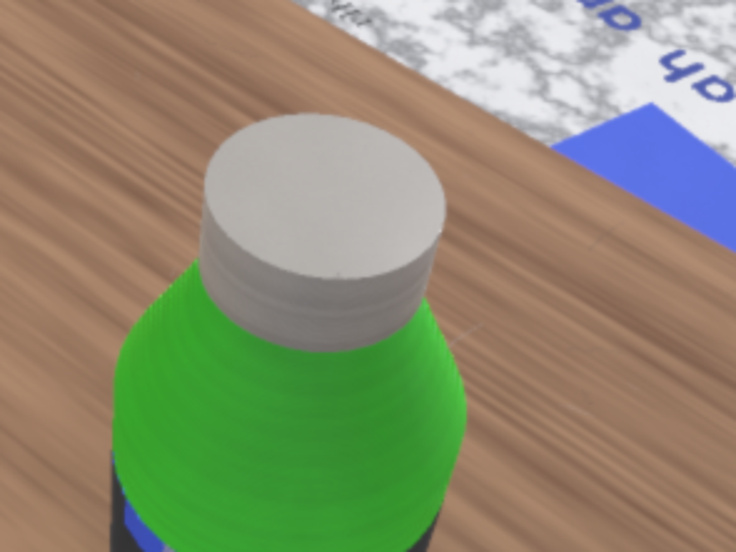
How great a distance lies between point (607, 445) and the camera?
30.8cm

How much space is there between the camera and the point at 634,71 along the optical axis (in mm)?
414

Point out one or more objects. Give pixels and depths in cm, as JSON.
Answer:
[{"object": "bottle", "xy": [278, 463], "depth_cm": 17.1}]

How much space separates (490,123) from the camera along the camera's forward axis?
0.385 m

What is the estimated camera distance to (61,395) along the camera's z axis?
0.964 ft

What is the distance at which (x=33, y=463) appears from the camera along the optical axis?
11.04 inches

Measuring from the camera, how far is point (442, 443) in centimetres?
18.4

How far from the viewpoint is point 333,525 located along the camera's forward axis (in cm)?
17.5

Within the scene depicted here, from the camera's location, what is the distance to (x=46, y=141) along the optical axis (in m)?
0.352
